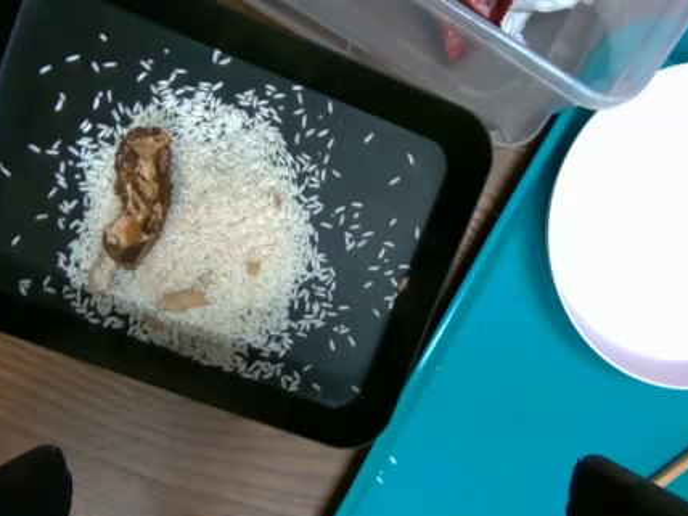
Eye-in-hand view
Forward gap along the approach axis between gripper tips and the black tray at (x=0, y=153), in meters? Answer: Roughly 0.212 meters.
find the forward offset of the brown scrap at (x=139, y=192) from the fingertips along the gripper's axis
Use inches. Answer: Estimated 7.4 inches.
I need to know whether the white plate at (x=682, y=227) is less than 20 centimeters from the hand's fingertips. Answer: no
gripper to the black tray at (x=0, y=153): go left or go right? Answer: I'm going with left.
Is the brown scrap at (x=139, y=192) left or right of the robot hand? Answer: My answer: left.
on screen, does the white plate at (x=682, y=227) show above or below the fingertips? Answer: In the photo, the white plate at (x=682, y=227) is above the fingertips.
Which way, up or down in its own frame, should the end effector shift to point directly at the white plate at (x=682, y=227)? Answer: Move down.
